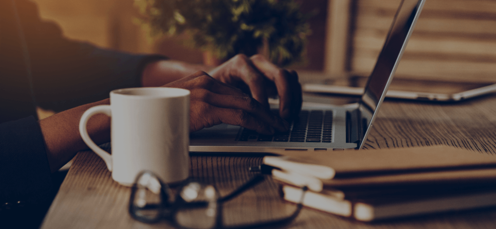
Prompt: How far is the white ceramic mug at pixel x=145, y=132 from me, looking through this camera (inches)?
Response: 20.3 in

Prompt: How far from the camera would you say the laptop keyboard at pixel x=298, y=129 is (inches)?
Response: 29.2 in

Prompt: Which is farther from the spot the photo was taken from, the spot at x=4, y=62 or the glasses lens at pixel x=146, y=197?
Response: The spot at x=4, y=62

